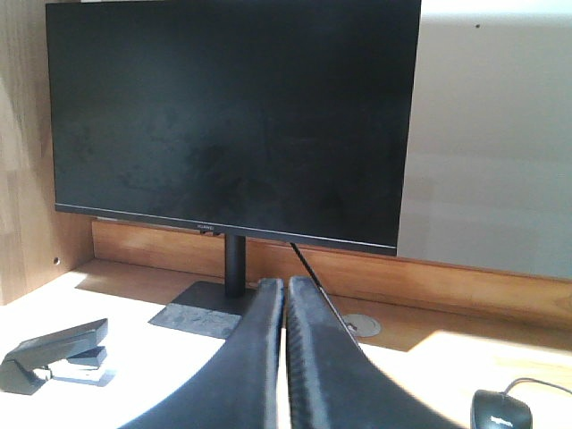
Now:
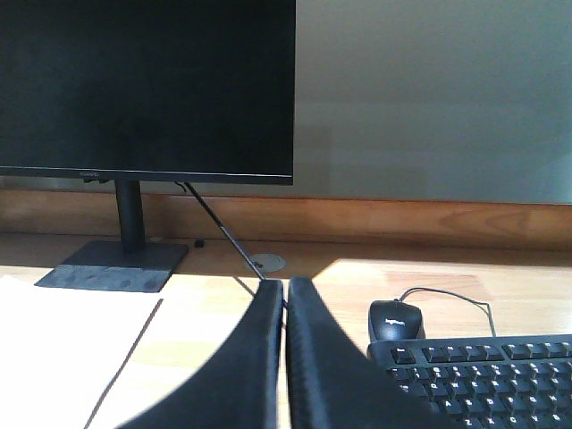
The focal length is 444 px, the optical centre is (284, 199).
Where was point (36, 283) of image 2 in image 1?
[149, 321]
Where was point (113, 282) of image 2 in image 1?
[216, 329]
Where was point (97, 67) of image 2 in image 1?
[223, 133]
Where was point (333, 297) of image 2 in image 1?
[431, 376]
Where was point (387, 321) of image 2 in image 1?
[493, 419]
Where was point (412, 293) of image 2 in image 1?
[519, 384]
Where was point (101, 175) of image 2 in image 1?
[215, 229]
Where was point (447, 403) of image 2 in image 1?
out of view
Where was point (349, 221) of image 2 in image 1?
[451, 290]
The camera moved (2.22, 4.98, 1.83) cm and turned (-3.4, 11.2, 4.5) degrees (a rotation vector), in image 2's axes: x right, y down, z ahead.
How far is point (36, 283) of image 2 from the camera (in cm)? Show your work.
In image 1: (149, 321)
Lens distortion: small
Corrected for the turn = (149, 321) rotated by (3.4, -11.2, -4.5) degrees = (60, 316)
Shift in y = 316 - 283 = 33 px
Pixels from centre = 316 - 199 = 117 px
Depth = (focal length × move down - pixels from centre × move ahead) / shift = (444 × 4.98 - 117 × 1.83) / 33 = (2211.12 - 214.11) / 33 = 1997.01 / 33 = 60.5 cm
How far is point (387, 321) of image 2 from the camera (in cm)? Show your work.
In image 1: (493, 419)
Lens distortion: small
Corrected for the turn = (493, 419) rotated by (3.4, -11.2, -4.5) degrees = (405, 361)
Shift in y = 361 - 321 = 40 px
Pixels from centre = 361 - 199 = 162 px
Depth = (focal length × move down - pixels from centre × move ahead) / shift = (444 × 4.98 - 162 × 1.83) / 40 = (2211.12 - 296.46) / 40 = 1914.66 / 40 = 47.9 cm
